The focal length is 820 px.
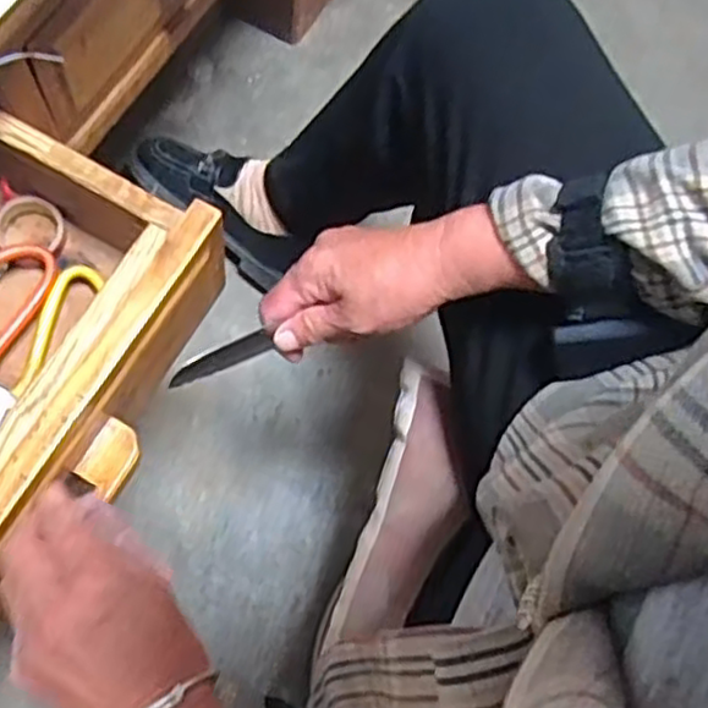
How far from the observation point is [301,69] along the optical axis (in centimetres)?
106.4

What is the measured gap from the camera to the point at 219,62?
1057 mm

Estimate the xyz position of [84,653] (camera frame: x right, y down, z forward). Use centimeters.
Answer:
(-12.4, 13.6, 38.0)

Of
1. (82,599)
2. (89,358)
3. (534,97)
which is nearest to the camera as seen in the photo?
(82,599)

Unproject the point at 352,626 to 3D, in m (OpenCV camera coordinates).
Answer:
(-0.002, 0.164, 0.518)

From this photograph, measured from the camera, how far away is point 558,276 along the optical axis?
0.425 m

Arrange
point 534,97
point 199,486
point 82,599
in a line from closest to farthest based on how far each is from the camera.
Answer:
point 82,599, point 534,97, point 199,486

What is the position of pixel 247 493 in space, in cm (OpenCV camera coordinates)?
(-11.4, 14.5, 87.8)

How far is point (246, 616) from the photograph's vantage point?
830 mm

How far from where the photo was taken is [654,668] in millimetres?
186

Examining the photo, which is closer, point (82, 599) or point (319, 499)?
point (82, 599)

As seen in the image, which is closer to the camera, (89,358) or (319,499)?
(89,358)

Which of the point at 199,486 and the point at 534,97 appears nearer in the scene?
the point at 534,97

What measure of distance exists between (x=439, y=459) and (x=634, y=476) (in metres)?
0.374

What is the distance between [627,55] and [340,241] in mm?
845

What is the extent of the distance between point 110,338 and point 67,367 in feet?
0.101

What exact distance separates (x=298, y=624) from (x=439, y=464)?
361 mm

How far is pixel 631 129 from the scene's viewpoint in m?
0.534

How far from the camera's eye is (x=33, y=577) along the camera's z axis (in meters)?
0.399

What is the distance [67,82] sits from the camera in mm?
606

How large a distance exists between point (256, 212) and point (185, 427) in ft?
0.792

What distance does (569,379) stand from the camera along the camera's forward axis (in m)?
0.460

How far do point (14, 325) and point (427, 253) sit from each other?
1.026 feet
